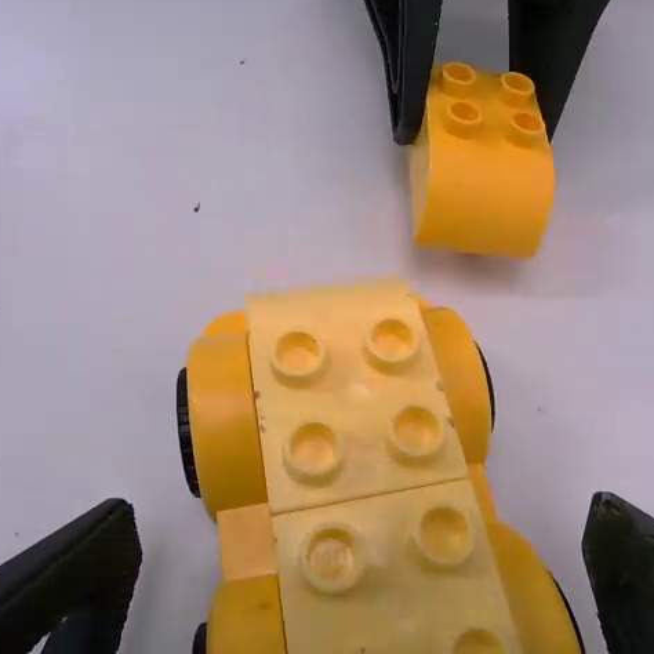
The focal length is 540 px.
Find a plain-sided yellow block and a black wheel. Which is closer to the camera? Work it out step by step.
Plain-sided yellow block: pixel (387, 574), depth: about 7.7 cm
Black wheel: pixel (184, 432), depth: about 9.8 cm
Compare the depths: 7.7 < 9.8
Answer: plain-sided yellow block
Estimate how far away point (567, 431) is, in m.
0.133
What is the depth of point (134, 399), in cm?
12.7
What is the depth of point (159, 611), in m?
0.106
